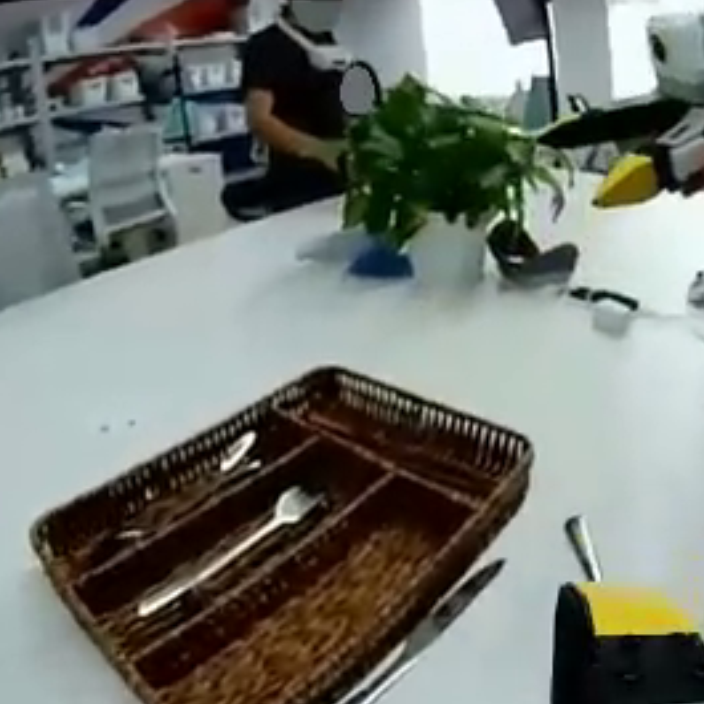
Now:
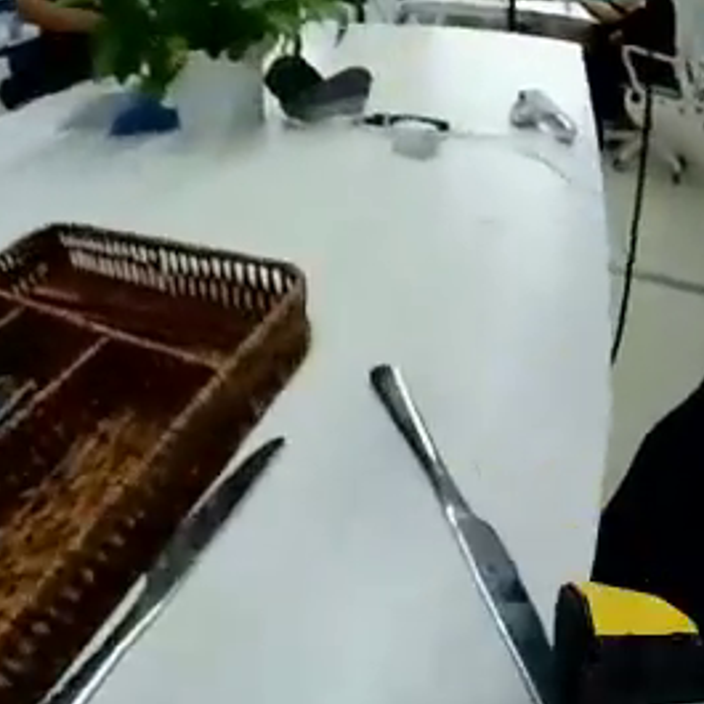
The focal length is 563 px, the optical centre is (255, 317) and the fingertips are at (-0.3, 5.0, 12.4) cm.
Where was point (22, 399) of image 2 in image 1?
[322, 508]
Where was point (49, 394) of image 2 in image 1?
[352, 510]
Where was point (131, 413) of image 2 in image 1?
[399, 529]
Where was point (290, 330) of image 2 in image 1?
[518, 484]
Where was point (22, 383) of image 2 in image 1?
[314, 493]
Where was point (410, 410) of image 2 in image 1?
[590, 552]
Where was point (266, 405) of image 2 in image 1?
[495, 535]
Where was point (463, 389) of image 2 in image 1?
[626, 540]
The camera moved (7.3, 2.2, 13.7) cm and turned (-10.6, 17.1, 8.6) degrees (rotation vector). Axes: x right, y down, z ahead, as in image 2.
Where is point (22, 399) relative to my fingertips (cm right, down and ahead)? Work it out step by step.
Match in image 1: (322, 508)
Lens distortion: too large to triangulate
Estimated depth: about 32.7 cm
Right of the camera: about -14.5 cm
Down from the camera: about 5.1 cm
From the fingertips = (right, down, depth) - fingertips = (-14.5, 5.1, 32.7) - (-0.3, 5.0, 12.4) = (-14.2, 0.1, 20.3) cm
Would closing now pinch that exact spot? no
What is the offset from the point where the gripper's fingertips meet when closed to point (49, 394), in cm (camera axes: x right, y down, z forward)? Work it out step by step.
Match in image 1: (352, 510)
Lens distortion: too large to triangulate
Estimated depth: about 28.1 cm
Right of the camera: about -10.9 cm
Down from the camera: about 4.1 cm
From the fingertips = (right, down, depth) - fingertips = (-10.9, 4.1, 28.1) - (-0.3, 5.0, 12.4) = (-10.6, -0.9, 15.7) cm
Would closing now pinch that exact spot? no
